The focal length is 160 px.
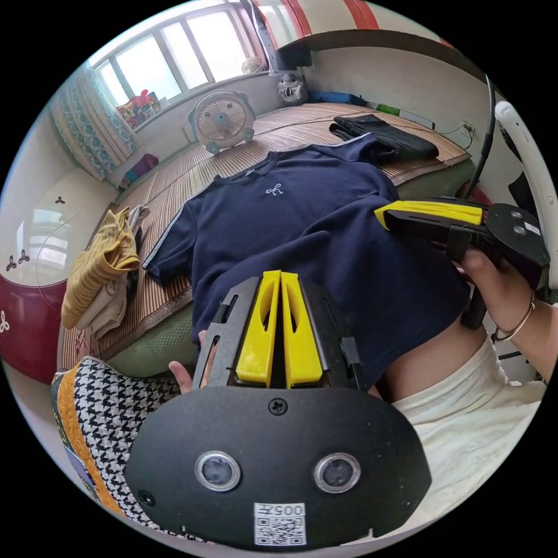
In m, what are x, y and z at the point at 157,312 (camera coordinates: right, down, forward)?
(-0.290, 0.070, 0.315)

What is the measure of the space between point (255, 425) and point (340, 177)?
48.9cm

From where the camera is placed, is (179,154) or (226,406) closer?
(226,406)

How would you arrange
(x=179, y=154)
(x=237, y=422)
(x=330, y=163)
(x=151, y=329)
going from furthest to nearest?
(x=179, y=154) > (x=330, y=163) > (x=151, y=329) > (x=237, y=422)

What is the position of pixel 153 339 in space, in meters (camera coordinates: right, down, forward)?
(-0.303, 0.135, 0.305)

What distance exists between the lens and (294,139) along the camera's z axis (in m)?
0.54

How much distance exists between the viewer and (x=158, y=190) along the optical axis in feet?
2.26

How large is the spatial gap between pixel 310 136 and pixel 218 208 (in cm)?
53.3

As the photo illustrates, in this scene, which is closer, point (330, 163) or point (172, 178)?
point (330, 163)

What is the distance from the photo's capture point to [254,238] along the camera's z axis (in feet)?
1.12

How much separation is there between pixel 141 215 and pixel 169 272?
0.39 meters

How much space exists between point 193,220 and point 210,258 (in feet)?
0.53

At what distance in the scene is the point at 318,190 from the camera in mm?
361

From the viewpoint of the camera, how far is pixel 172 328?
0.31m

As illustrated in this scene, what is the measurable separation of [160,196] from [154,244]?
0.45 metres

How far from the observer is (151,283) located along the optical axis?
0.36m

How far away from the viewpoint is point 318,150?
0.43 meters

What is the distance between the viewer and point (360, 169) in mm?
348

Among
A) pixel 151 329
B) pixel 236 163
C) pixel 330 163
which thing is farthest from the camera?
pixel 236 163

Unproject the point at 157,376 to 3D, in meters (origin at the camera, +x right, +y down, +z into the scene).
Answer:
(-0.382, 0.289, 0.365)

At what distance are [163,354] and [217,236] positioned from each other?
315mm

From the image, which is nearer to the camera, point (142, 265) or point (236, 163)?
point (142, 265)

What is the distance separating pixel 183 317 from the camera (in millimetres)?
312
